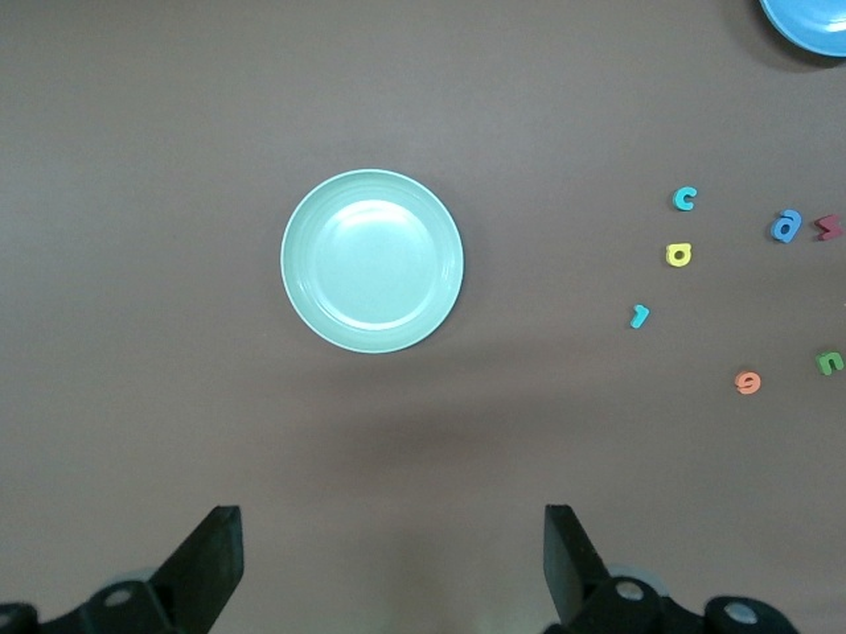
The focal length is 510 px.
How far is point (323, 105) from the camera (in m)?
0.55
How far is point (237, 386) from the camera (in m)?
0.60
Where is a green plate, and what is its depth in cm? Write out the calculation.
Position in the image: (372, 260)
Edge pixels: (307, 196), (436, 326)
Size in the image = √((436 - 307)² + (326 - 196)²) = 183 px
Actual size ≈ 19.7 cm
Distance = focal length · actual size / size in the image = 510 · 19.7 / 183 = 54.9 cm
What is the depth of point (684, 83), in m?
0.54
